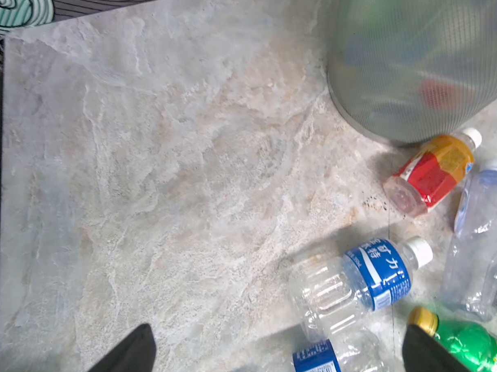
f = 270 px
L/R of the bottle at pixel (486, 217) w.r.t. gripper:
right
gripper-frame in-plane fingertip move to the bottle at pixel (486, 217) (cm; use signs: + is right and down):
(24.6, 10.1)
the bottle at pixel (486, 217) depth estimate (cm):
32.5
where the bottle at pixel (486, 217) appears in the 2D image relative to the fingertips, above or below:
above
